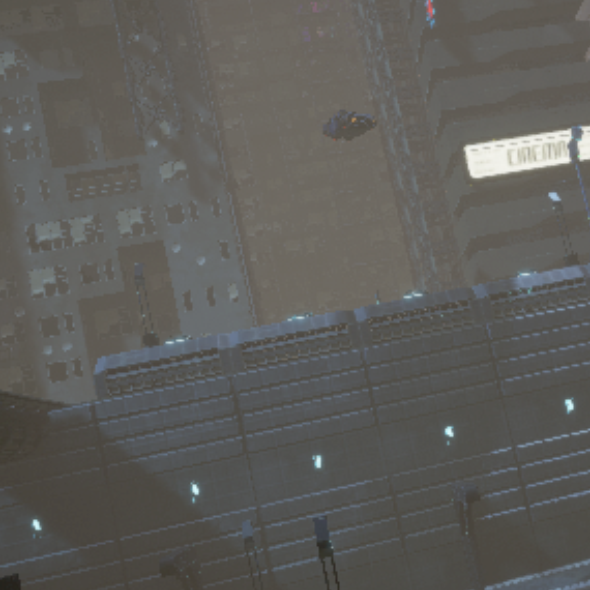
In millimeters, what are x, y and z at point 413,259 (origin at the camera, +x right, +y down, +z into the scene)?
(10057, -2747, 54928)

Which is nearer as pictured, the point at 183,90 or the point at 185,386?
the point at 185,386

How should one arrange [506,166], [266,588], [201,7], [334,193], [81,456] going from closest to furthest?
[266,588], [81,456], [506,166], [334,193], [201,7]

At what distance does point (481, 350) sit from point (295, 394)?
29.2 feet

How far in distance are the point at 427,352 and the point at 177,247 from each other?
2266 centimetres

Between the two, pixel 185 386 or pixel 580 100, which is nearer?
pixel 185 386

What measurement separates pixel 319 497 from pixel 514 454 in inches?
363

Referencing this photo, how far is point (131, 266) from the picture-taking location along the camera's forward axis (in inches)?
1995

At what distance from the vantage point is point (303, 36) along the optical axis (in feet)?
260

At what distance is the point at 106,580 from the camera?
29149mm

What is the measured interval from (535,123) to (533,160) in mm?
2917

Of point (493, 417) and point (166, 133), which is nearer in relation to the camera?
point (493, 417)

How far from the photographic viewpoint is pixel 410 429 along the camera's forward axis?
29799 mm

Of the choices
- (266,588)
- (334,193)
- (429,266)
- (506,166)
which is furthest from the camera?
(334,193)

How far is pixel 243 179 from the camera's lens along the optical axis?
248 ft

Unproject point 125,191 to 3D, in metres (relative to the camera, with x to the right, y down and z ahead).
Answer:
(-10.82, -6.57, 50.09)

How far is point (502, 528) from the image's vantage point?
28.1 metres

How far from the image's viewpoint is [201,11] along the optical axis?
8056cm

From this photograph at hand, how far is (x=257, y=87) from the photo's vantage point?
78.5m

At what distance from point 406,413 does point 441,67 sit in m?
27.3

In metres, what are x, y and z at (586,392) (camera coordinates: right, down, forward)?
(14.03, 4.62, 29.47)

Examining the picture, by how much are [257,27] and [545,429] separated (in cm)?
6307

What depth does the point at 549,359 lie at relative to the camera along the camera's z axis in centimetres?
2983
